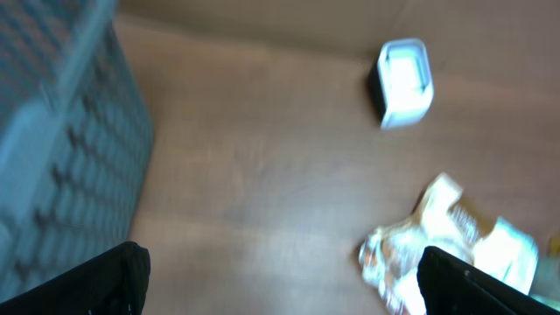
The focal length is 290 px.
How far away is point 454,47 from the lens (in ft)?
1.812

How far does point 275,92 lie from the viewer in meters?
0.561

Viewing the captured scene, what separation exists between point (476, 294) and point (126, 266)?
9.6 centimetres

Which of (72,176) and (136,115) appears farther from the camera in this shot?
(136,115)

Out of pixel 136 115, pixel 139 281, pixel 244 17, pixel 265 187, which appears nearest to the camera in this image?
pixel 139 281

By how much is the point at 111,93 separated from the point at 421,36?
532 mm

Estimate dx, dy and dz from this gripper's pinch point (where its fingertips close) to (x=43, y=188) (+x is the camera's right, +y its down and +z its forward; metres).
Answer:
(-0.187, -0.009, 0.127)

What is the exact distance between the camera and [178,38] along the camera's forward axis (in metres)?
0.593

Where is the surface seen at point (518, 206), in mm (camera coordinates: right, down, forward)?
(430, 88, 509)

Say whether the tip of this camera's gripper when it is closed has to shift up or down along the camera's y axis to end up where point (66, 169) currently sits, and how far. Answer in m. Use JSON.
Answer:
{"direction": "up", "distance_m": 0.023}

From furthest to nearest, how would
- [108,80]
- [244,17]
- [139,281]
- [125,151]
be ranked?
[244,17] → [125,151] → [108,80] → [139,281]

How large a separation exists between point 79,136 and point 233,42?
41.5 centimetres

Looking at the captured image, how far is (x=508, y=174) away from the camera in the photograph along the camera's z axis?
1.748ft

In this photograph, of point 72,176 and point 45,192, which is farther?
point 72,176

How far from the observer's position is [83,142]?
271 millimetres

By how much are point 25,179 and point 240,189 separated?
0.303 meters

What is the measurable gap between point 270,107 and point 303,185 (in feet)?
0.540

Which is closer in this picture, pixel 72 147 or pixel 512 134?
pixel 72 147

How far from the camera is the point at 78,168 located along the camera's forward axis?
26.8cm

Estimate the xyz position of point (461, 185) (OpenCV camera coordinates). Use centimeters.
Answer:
(33.0, 5.0, 51.6)

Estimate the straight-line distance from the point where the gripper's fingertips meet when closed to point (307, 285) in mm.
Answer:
377

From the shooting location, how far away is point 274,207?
474mm

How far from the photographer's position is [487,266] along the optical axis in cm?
43.4

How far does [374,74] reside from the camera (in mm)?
531

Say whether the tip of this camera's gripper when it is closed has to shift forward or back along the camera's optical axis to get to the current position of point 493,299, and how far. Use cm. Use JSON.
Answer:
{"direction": "back", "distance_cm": 3.2}

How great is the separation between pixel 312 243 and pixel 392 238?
126 mm

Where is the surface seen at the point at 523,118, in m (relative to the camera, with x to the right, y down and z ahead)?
(0.505, -0.082, 0.586)
